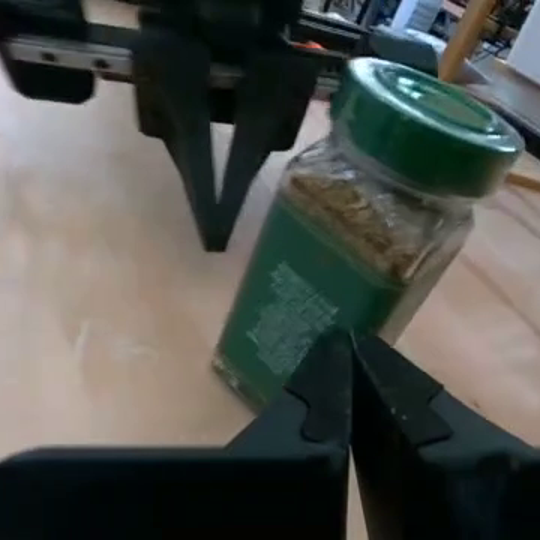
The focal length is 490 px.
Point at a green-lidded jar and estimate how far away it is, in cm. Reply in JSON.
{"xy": [368, 225], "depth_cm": 10.8}
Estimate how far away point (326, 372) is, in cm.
7.9
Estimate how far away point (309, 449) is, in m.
0.06
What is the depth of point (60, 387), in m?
0.14
